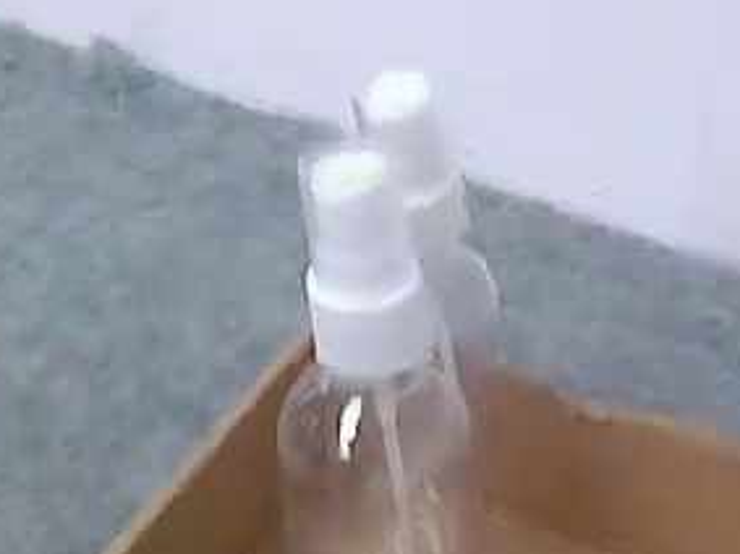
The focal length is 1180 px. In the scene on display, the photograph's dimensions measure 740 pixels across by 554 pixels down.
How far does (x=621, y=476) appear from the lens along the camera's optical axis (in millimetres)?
356

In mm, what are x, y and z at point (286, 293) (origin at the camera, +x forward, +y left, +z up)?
(495, 34, -7)

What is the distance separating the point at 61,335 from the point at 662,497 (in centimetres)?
23.8

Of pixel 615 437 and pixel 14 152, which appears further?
pixel 14 152

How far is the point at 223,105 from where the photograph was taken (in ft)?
1.993

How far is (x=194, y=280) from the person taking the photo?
1.627ft

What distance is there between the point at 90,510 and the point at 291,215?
19.1 cm

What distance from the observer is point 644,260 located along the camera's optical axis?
0.539 m

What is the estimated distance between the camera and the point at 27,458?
1.347 feet

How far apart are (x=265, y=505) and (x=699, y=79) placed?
10.35 inches

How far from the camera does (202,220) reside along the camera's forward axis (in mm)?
534

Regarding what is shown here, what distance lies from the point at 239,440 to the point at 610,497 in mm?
117

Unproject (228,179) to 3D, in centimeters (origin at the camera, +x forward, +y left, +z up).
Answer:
(56.5, 6.5, 4.5)

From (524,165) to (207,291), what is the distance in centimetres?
16.8

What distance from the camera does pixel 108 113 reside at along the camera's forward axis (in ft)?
1.980

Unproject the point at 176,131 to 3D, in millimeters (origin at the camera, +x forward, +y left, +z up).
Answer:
(593, 92, 69)

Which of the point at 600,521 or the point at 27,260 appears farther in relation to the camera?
the point at 27,260

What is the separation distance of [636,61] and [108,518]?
0.288 m

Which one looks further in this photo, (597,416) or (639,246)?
(639,246)

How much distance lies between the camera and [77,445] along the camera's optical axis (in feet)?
1.366

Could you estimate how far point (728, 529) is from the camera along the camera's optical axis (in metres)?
0.346
